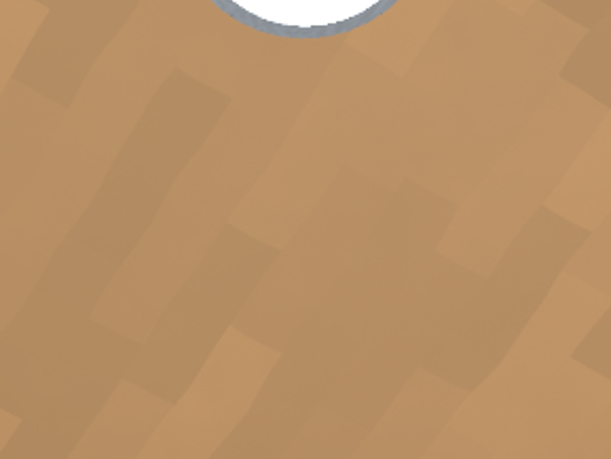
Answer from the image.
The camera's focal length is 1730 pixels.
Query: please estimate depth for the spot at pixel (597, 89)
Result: 50.3 cm.
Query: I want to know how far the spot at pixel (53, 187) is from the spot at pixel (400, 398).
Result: 12.8 cm.
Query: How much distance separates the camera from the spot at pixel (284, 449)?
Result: 55.2 cm.
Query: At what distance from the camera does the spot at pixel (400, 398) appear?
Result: 54.5 cm.
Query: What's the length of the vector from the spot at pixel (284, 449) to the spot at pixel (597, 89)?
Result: 15.1 cm.
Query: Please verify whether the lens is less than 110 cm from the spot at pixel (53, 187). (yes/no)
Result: Yes.
